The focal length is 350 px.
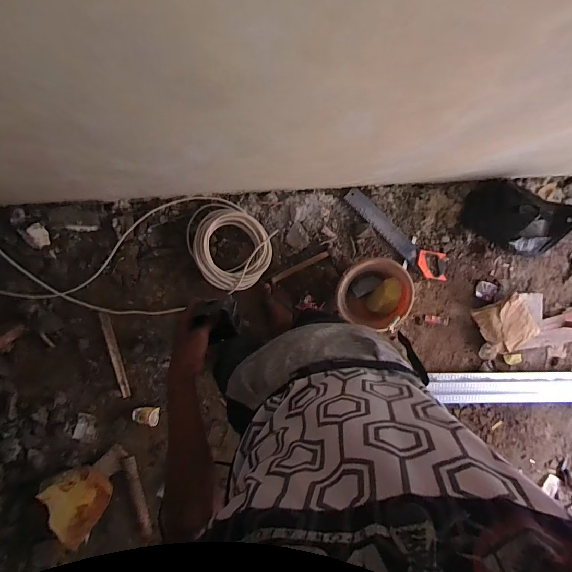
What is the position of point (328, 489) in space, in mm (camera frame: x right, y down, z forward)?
(35, 168, 284)

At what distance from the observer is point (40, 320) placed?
4.096ft

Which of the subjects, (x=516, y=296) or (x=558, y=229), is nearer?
(x=558, y=229)

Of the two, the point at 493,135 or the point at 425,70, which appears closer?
the point at 425,70

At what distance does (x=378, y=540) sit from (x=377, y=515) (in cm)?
2.0

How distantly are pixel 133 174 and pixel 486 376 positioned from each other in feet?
5.415

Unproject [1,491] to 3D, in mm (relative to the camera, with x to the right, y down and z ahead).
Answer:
(-1021, 739, 1241)

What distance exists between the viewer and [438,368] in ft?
5.256

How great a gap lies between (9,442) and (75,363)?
355 millimetres

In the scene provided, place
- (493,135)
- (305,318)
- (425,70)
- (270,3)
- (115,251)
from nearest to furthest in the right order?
(270,3)
(425,70)
(493,135)
(305,318)
(115,251)

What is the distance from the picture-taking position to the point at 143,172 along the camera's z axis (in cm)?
92.2

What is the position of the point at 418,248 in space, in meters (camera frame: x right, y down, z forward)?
(0.565, -0.162, 1.477)

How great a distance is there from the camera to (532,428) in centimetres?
167.2

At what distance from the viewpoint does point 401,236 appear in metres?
1.468

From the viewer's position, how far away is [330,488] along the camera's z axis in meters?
0.285

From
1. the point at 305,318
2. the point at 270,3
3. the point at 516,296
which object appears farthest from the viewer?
the point at 516,296

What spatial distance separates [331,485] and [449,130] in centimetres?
77.5

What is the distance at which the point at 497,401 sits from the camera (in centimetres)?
162.6

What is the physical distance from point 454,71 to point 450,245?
1115mm

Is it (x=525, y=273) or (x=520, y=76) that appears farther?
(x=525, y=273)

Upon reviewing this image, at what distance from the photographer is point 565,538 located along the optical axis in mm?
206

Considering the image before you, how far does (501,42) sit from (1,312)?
1.540m

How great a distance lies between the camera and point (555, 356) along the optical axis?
5.526 ft
